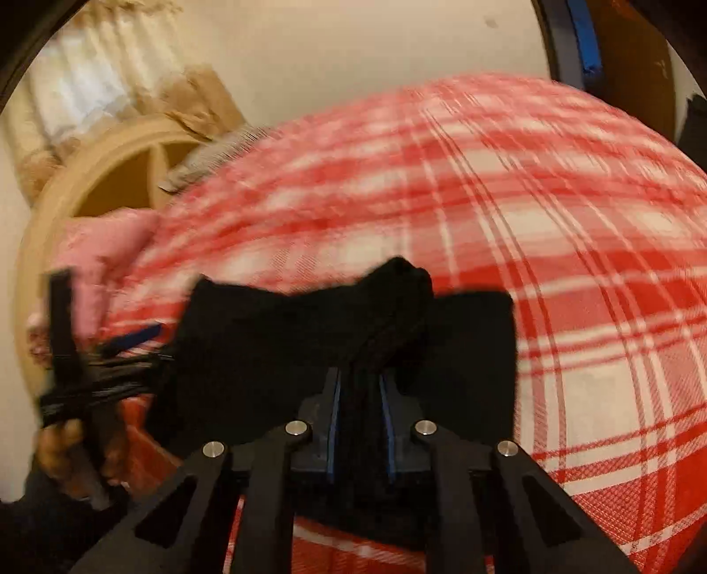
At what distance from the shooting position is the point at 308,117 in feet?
3.614

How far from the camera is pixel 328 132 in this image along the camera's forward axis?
0.687 meters

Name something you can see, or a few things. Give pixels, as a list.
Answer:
- pants [286, 344]
- pink cushion [106, 247]

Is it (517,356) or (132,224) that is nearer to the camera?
(517,356)

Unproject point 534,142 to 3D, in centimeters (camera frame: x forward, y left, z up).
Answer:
(30.8, -28.6, 25.9)

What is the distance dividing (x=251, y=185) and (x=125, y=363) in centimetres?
55.0

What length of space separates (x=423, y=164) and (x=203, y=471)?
42.3cm

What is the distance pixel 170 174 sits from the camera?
102.7 cm

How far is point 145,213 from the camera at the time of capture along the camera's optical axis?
0.659m

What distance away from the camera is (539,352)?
130 millimetres

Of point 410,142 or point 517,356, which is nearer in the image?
point 517,356

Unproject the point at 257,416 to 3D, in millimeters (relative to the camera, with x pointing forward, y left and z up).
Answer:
(167, 67, -78)

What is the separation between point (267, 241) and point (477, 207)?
267mm

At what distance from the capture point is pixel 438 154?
1.196 ft

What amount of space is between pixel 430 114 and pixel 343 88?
61.56 inches

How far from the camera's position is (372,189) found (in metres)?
0.355

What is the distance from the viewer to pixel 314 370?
0.171 metres

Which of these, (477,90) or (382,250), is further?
(477,90)
